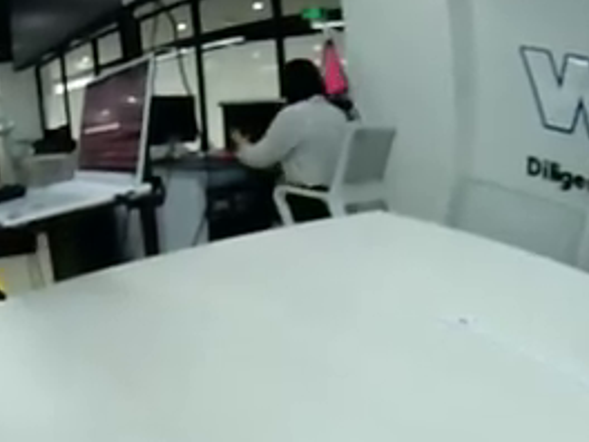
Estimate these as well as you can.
- Tell me which of the spot at [279, 295] and the spot at [259, 88] sits nearer to the lens.
- The spot at [279, 295], by the look of it.
- camera to the spot at [523, 335] distance pls
I need it in centimetres. A rough figure will do.
- It's about 57 centimeters away.
- the depth at the spot at [68, 387] (centimetres)? A rough figure will do.
- 37 centimeters.
- The spot at [449, 204] or the spot at [230, 371]: which one is farther away from the camera?
- The spot at [449, 204], it's more distant.
- Say the depth of the spot at [99, 438]. I need it in centimetres. A rough figure will do.
- 30 centimeters from the camera.
